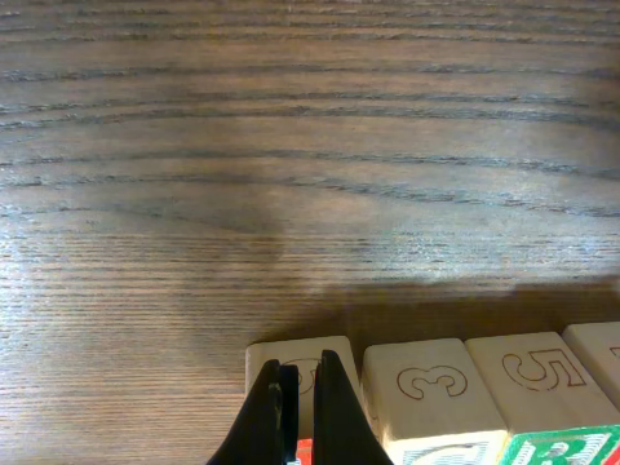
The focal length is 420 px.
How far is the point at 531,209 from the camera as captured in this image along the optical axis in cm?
10.5

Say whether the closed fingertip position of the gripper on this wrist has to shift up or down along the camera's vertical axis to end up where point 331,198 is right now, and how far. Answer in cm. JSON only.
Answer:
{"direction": "up", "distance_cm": 4.2}

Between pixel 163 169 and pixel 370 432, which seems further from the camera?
pixel 163 169

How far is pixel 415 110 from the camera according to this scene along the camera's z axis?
0.287 feet

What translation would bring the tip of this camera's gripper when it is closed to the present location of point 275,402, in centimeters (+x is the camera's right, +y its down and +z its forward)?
(-0.1, -0.3, -1.8)

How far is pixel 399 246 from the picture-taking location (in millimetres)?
107

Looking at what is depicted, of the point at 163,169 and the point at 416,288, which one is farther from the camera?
the point at 416,288

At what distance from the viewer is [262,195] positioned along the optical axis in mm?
95

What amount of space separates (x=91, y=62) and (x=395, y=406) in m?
0.105

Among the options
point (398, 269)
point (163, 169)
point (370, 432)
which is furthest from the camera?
point (398, 269)

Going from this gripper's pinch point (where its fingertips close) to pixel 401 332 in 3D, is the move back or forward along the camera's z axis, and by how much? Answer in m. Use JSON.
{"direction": "forward", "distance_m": 0.030}

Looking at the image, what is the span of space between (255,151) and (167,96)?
0.020 meters

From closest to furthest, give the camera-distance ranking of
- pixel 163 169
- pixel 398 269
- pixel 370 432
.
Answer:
pixel 370 432, pixel 163 169, pixel 398 269

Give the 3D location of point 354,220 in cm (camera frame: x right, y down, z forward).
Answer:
(1.0, -0.3, 10.1)

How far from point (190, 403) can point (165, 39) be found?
0.359ft

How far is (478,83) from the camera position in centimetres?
8.6

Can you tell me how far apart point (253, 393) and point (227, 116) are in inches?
2.14

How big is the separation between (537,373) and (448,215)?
5.4 cm

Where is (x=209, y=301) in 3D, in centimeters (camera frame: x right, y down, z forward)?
(-2.7, 1.8, 11.1)

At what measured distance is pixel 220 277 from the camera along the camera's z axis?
10.6cm

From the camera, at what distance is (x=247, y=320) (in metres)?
0.116

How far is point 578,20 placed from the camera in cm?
8.1

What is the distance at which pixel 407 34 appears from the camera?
0.079 metres

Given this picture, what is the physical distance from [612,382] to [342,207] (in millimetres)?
88

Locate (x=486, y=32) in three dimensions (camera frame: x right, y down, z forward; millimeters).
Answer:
(33, -38, 81)

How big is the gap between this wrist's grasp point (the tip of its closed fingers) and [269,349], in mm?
25
